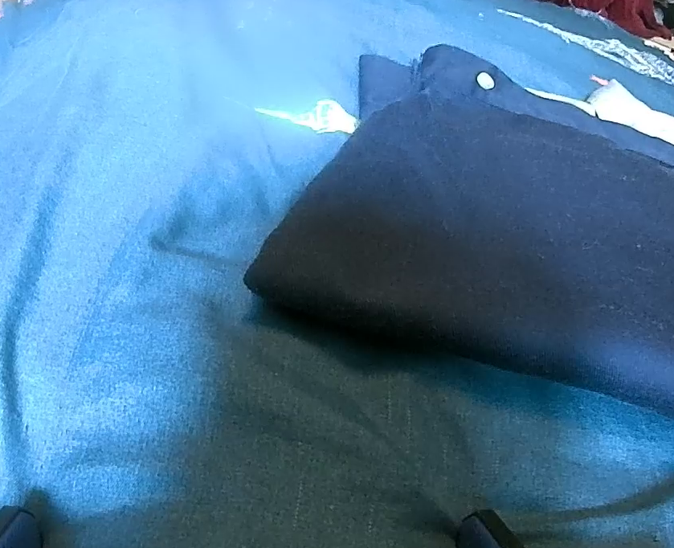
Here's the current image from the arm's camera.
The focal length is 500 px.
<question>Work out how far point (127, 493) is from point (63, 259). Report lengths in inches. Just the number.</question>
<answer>3.5</answer>
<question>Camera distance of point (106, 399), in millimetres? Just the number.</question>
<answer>118</answer>
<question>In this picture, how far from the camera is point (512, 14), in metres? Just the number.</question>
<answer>0.675</answer>
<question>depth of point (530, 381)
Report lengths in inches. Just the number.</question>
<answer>5.5</answer>
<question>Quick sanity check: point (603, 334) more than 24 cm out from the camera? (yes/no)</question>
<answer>No</answer>
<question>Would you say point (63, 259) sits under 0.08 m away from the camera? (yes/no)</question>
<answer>No</answer>
